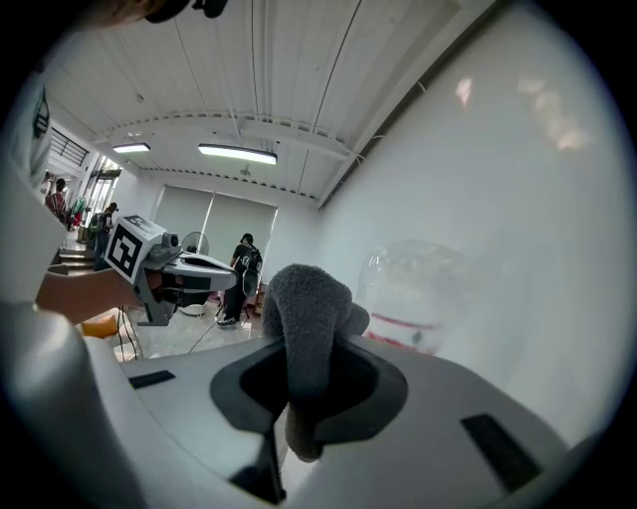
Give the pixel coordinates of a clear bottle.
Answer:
(422, 292)

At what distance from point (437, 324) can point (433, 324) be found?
0.011 metres

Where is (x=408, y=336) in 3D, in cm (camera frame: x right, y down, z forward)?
(18.9, 16.9, 26.1)

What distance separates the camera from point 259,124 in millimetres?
1404

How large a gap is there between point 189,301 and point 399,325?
38.7cm

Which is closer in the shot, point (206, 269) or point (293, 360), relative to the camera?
point (293, 360)

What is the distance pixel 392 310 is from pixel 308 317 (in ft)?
0.941

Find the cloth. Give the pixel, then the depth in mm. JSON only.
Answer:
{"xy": [304, 338], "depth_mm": 72}

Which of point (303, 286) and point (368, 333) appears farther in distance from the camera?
point (368, 333)

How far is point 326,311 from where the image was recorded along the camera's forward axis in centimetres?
7.7

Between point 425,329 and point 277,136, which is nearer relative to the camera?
point 425,329

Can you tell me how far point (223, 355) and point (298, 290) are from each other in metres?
0.053

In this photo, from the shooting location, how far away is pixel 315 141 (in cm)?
155.0

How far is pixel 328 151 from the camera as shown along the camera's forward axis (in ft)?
5.300

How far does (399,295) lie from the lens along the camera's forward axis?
29.3 cm

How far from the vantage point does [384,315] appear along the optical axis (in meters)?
0.298

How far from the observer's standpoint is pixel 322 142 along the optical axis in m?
1.568

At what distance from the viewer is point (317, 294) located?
79 mm

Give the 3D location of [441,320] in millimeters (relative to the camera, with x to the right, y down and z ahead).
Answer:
(262, 139, 250)
